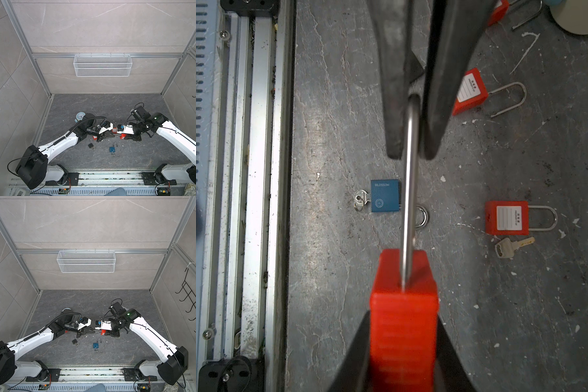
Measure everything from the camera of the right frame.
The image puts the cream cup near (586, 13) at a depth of 26.2cm.
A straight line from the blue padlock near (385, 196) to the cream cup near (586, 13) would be 32.6cm long.
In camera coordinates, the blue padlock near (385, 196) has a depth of 27.0cm.
